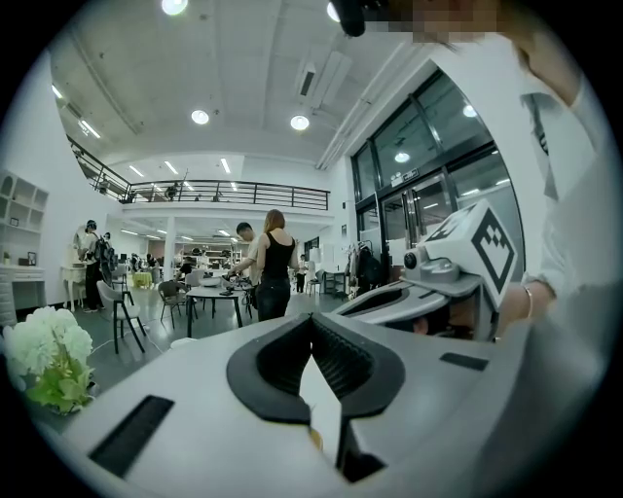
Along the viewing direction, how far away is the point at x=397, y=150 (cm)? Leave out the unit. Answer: 267.4
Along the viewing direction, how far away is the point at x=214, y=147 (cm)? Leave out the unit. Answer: 367.1
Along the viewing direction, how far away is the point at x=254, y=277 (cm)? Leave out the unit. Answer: 171.3
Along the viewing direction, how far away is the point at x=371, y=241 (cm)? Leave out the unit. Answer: 315.1
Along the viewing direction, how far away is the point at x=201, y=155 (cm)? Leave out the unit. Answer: 372.0
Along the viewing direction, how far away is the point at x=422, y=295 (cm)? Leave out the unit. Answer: 10.2
